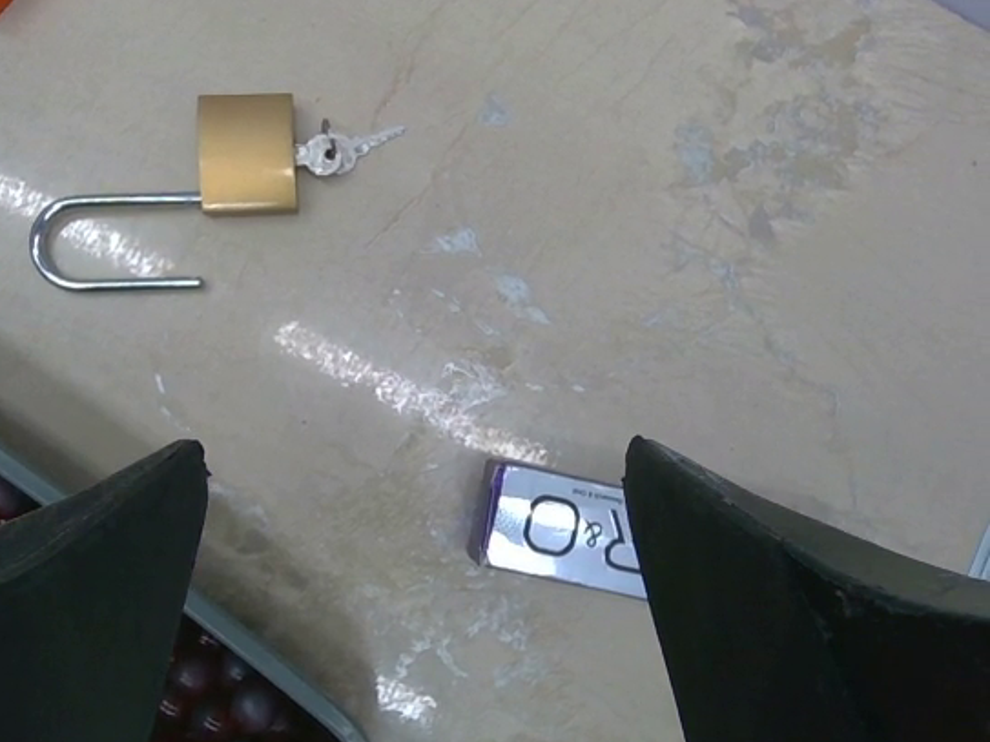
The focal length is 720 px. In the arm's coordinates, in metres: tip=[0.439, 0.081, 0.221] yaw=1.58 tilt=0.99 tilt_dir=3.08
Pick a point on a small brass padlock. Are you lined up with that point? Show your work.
Small brass padlock: at (250, 152)
Where the gripper would land if it went straight down: (372, 448)
Gap right in the image ≈ -0.060 m
Gap up in the image ≈ 0.139 m
Image right, in the arm's axes = (cos(yaw), sin(yaw)) = (cos(1.58), sin(1.58)) = (-0.009, 1.000)
Image up, in the arm's axes = (-sin(yaw), cos(yaw)) = (-1.000, -0.009)
Move = gap right × image right + gap up × image up = -0.060 × (-0.009, 1.000) + 0.139 × (-1.000, -0.009) = (-0.138, -0.061) m
Goal = tip + move = (0.439, 0.081) + (-0.138, -0.061) = (0.301, 0.020) m
Distance to move = √((-0.138)² + (-0.061)²) = 0.151 m
Lined up (within 0.02 m)? 0.151 ≥ 0.02, so no
